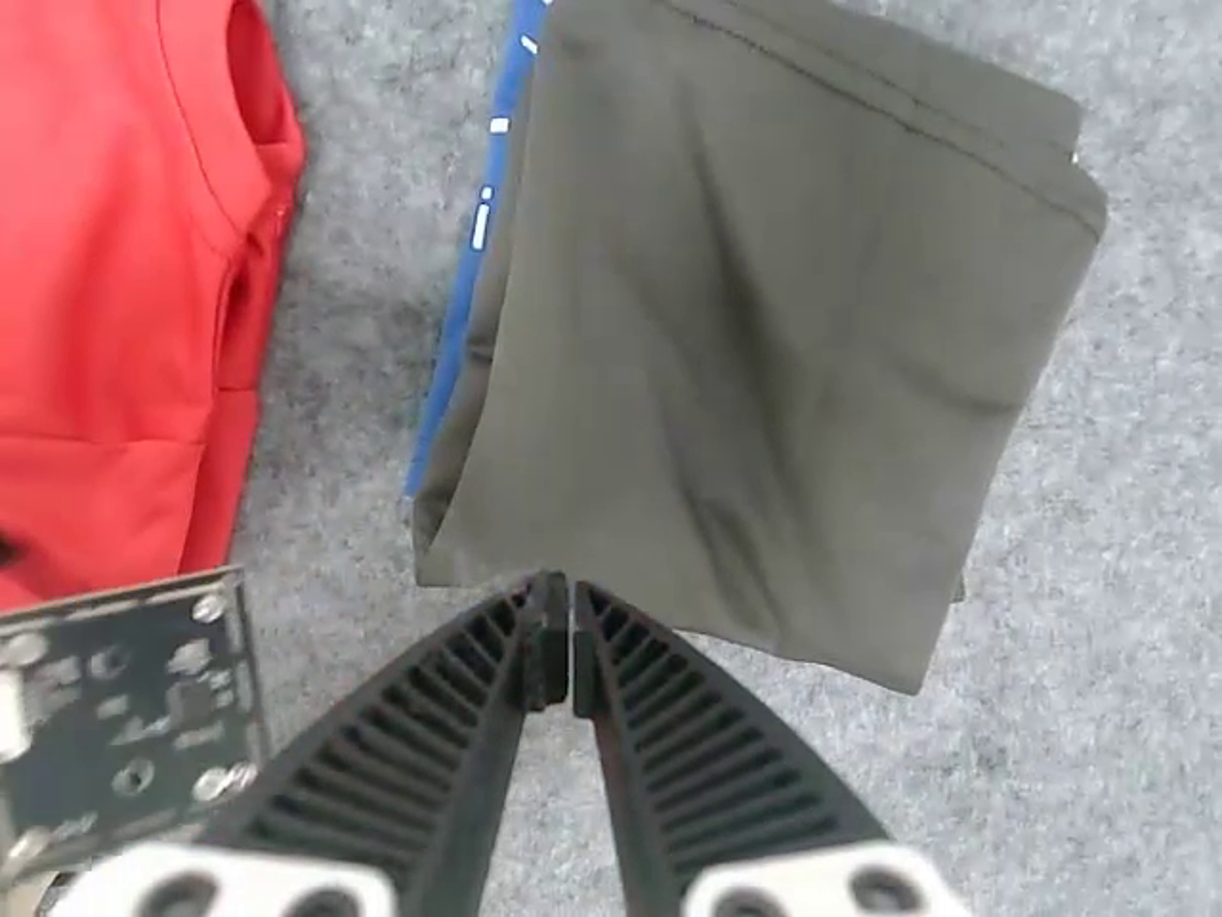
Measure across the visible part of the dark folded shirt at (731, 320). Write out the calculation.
True span ≈ 14.3 cm
Edge pixels: (487, 256), (1026, 399)
Span in pixels = sqrt((1026 - 487)^2 + (399 - 256)^2) = 558 px
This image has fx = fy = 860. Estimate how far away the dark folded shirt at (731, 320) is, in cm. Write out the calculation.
Distance from the camera = focal length * true span / span in pixels = 860 * 14.3 / 558 = 22.0 cm
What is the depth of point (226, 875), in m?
0.071
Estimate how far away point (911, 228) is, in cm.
22.1
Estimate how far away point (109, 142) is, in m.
0.234
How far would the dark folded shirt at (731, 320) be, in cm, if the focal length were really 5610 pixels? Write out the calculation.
Distance from the camera = focal length * true span / span in pixels = 5610 * 14.3 / 558 = 143.8 cm
